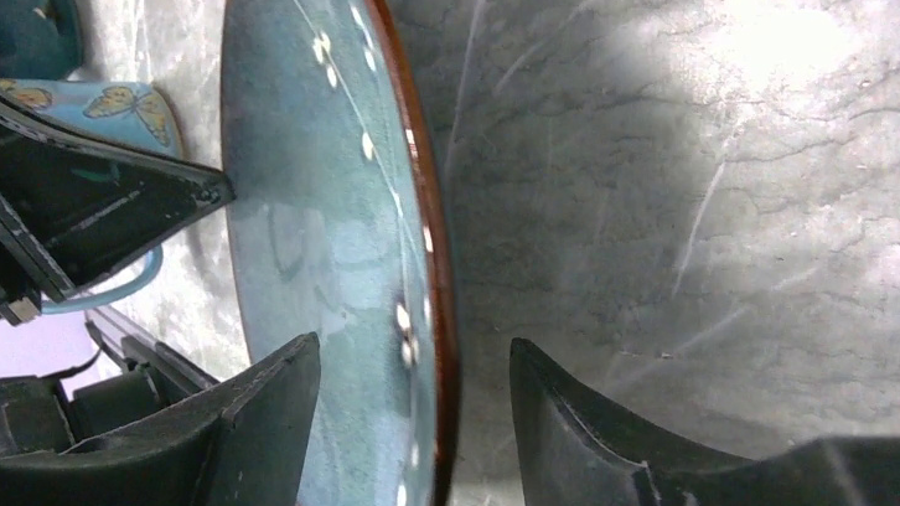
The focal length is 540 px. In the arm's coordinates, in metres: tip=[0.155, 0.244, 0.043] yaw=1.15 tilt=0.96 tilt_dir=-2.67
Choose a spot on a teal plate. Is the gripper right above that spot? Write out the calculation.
Teal plate: at (286, 52)
Where the gripper would land: (491, 317)
Error right in the picture ≈ -0.080 m
Error up in the picture ≈ 0.080 m
Picture right, in the arm's axes = (cos(yaw), sin(yaw)) = (cos(1.15), sin(1.15)) = (0.408, 0.913)
Picture up, in the arm's axes = (-sin(yaw), cos(yaw)) = (-0.913, 0.408)
Move = error right × picture right + error up × picture up = -0.080 × (0.408, 0.913) + 0.080 × (-0.913, 0.408) = (-0.106, -0.040) m
New position = tip + move = (0.155, 0.244) + (-0.106, -0.040) = (0.049, 0.204) m
Distance to move = √((-0.106)² + (-0.040)²) = 0.113 m
Lined up (within 0.02 m)? 0.113 ≥ 0.02, so no
